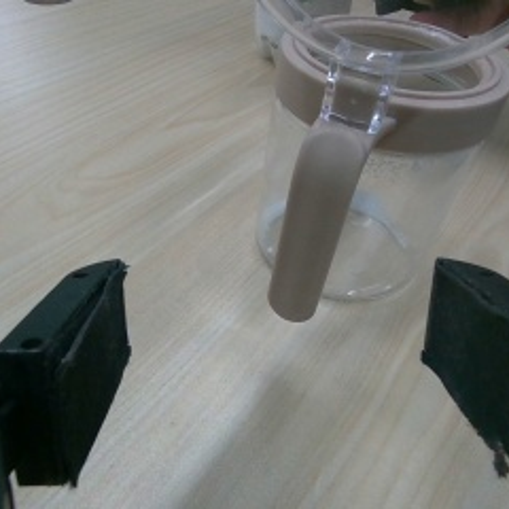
### Is the tan handle more than 0.03 m wide, edge to edge? True or false?
False

